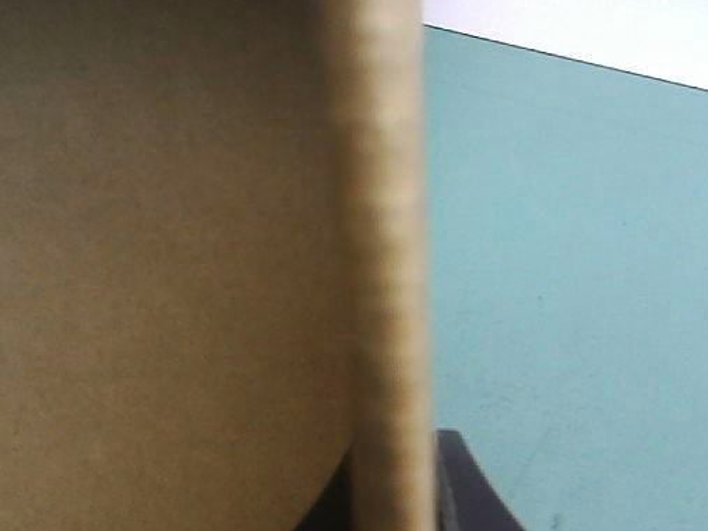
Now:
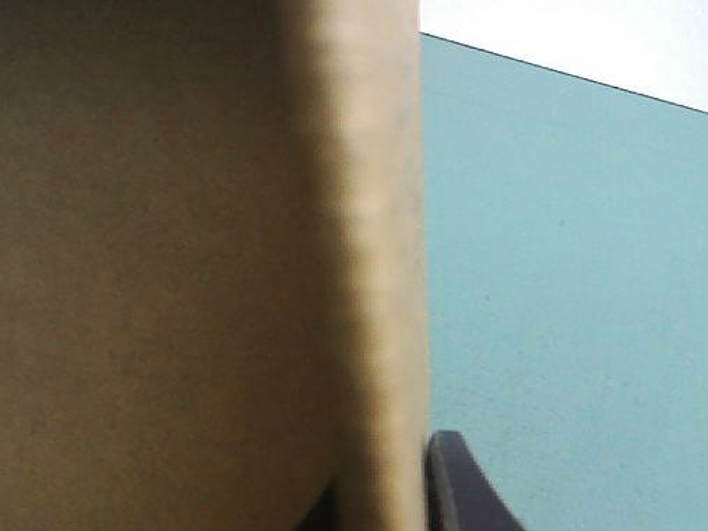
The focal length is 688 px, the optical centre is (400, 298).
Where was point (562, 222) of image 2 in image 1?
[621, 224]
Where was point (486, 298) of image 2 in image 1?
[538, 298]
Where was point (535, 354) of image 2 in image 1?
[585, 354]
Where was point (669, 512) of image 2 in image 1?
out of view
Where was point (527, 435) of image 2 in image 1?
[571, 434]
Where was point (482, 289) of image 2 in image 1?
[534, 290]
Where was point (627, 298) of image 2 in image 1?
[688, 301]
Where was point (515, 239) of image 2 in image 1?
[572, 241]
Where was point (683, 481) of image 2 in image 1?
out of view
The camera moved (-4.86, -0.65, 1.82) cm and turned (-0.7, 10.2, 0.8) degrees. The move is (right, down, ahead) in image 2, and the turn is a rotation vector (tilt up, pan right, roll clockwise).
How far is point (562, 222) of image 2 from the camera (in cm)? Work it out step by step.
In image 1: (621, 224)
Lens distortion: small
Without the rotation = (621, 224) rotated by (0.7, -10.2, -0.8) degrees = (491, 216)
Parallax in x = 491 − 562 = -71 px
Pixels from centre = 491 − 400 = 91 px
Depth = (focal length × move right − pixels from centre × move ahead) ÷ parallax = (688 × (-4.86) − 91 × 1.82) ÷ (-71) = (-3343.68 − 165.62) ÷ (-71) = -3509.3 ÷ (-71) = 49.4 cm
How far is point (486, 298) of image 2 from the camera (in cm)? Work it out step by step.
In image 1: (538, 298)
Lens distortion: small
Without the rotation = (538, 298) rotated by (0.7, -10.2, -0.8) degrees = (414, 289)
Parallax in x = 414 − 486 = -72 px
Pixels from centre = 414 − 400 = 14 px
Depth = (focal length × move right − pixels from centre × move ahead) ÷ parallax = (688 × (-4.86) − 14 × 1.82) ÷ (-72) = (-3343.68 − 25.48) ÷ (-72) = -3369.16 ÷ (-72) = 46.8 cm
